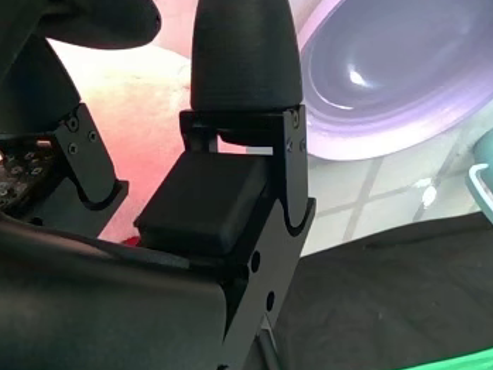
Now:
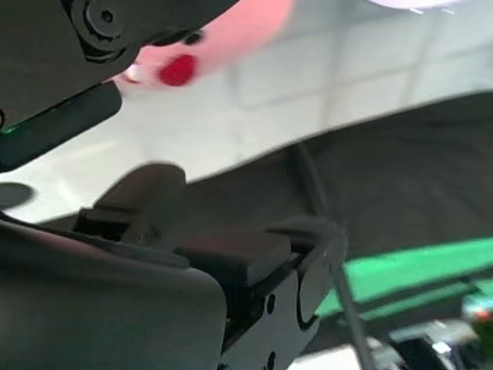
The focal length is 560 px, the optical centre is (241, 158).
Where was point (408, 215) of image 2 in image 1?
[356, 341]
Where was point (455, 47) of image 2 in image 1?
[393, 186]
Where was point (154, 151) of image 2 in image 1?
hidden
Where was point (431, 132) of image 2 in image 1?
[372, 253]
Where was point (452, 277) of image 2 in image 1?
out of view
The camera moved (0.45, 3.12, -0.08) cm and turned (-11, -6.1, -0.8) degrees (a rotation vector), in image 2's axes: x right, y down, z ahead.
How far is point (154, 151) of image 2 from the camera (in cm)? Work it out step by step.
Match in image 1: hidden, so can't triangulate
Estimated depth ≈ 51.6 cm
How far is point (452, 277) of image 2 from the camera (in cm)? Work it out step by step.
Match in image 1: out of view, so can't triangulate
Estimated depth ≈ 111.9 cm
